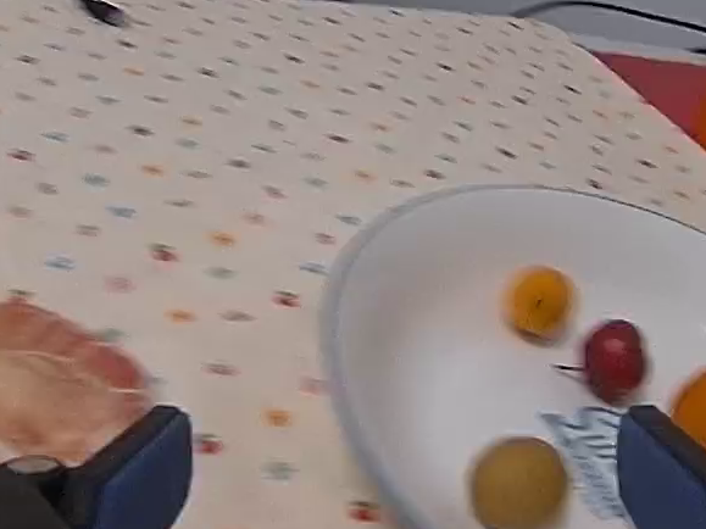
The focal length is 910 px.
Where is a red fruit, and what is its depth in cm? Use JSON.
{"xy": [610, 358], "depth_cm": 28.4}
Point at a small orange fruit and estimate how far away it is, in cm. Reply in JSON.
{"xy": [541, 293], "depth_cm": 30.4}
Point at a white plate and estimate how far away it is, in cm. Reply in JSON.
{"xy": [420, 352], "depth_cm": 27.6}
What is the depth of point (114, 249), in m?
0.300
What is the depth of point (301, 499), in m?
0.234
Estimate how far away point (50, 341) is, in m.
0.227
